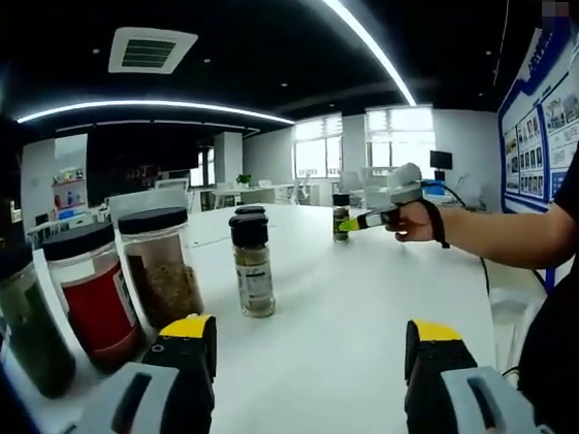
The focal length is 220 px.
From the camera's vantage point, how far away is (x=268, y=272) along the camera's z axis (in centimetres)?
21.9

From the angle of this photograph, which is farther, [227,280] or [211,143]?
[211,143]

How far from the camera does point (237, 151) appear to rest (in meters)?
6.485

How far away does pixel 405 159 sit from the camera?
4.016 metres

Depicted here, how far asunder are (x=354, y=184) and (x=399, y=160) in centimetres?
210.9

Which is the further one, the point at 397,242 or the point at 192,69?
the point at 192,69

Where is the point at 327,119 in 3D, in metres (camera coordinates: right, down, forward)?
(0.931, -2.475, 5.047)

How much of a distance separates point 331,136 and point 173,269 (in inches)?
213.11

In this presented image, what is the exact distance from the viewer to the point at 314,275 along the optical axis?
1.035 feet

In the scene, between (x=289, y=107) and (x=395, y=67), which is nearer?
(x=395, y=67)

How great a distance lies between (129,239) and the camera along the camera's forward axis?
0.166m

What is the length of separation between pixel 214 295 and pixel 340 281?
17.3 cm

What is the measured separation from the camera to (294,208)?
3.450 ft

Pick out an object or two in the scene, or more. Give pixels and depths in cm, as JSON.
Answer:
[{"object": "slim shaker", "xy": [252, 266], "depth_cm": 20.6}]

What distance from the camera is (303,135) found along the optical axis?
5.559 metres

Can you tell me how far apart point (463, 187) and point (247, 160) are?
241.28 inches

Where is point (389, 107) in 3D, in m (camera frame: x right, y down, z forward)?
(2.131, -2.401, 3.949)

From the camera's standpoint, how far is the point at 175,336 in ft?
0.260
